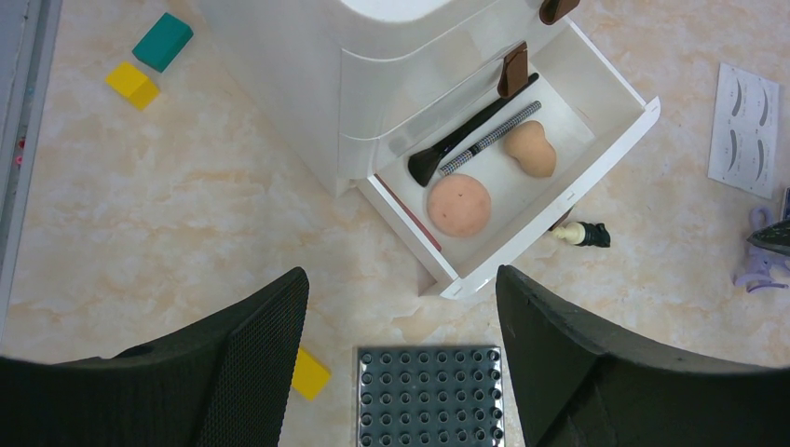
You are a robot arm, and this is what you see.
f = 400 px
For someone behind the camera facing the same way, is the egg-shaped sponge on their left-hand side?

No.

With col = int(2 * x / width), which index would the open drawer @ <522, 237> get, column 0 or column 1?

Column 1.

